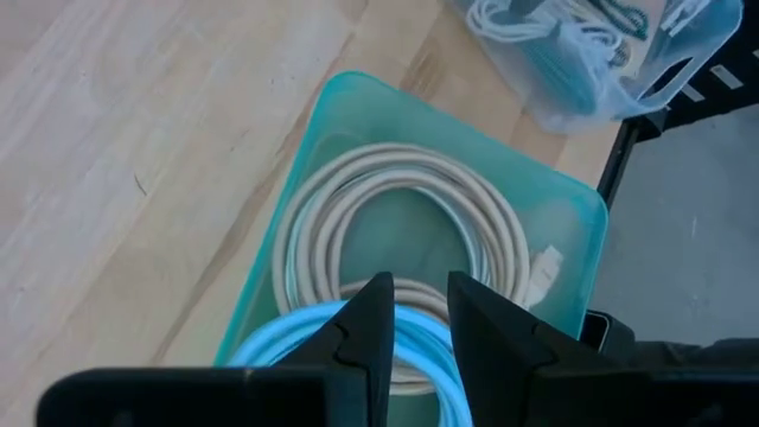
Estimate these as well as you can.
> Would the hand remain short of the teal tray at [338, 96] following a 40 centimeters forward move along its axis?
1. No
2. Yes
1
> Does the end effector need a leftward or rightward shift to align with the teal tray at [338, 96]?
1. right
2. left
2
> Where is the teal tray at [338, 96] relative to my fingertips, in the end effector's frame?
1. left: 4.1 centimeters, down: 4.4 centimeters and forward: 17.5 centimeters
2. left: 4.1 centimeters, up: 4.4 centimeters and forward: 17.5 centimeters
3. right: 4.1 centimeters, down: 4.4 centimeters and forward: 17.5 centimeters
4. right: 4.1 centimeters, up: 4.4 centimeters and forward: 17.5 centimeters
2
